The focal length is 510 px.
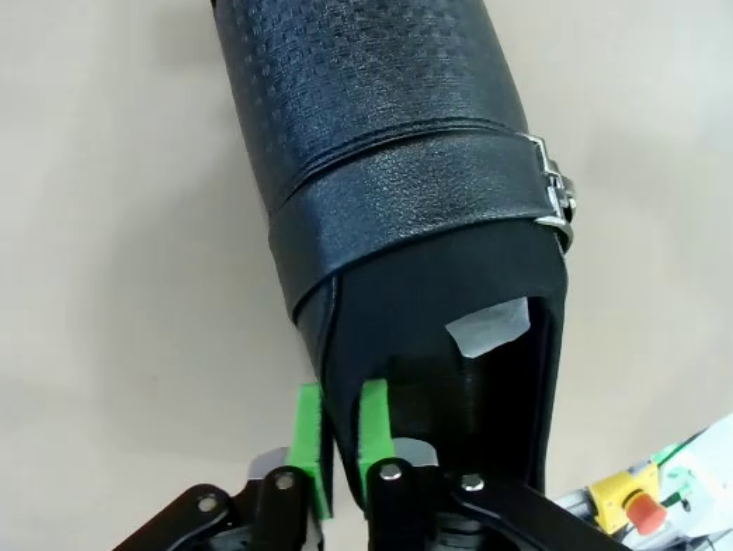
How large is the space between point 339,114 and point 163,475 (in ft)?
0.64

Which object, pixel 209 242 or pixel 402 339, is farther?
pixel 209 242

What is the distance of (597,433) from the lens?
0.935 ft

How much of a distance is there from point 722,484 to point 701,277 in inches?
14.67

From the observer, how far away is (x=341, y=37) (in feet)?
0.37

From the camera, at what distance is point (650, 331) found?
0.27m

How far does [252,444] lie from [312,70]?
17.3cm

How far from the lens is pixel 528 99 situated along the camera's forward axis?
0.647ft

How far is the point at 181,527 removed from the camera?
0.296 ft

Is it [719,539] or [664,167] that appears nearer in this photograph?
[664,167]

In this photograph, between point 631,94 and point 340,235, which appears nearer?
point 340,235

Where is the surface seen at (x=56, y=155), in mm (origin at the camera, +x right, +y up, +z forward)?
(-113, 44, 160)

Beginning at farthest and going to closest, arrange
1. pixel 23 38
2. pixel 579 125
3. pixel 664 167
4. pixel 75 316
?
1. pixel 664 167
2. pixel 579 125
3. pixel 75 316
4. pixel 23 38

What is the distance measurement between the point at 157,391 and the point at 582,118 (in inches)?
8.69

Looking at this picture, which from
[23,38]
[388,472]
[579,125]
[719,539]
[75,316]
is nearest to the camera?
[388,472]

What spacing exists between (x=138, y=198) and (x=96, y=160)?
2.2cm

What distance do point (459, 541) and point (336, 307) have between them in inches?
2.28

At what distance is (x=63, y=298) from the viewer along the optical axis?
17.9cm

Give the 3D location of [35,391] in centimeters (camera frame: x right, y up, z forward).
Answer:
(-14.6, -5.2, 18.9)

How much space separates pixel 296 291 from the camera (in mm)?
120

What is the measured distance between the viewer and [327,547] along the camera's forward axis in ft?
0.86

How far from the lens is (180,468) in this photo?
220mm

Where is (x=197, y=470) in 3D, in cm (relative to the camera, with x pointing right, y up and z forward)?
(-8.0, -9.3, 22.3)
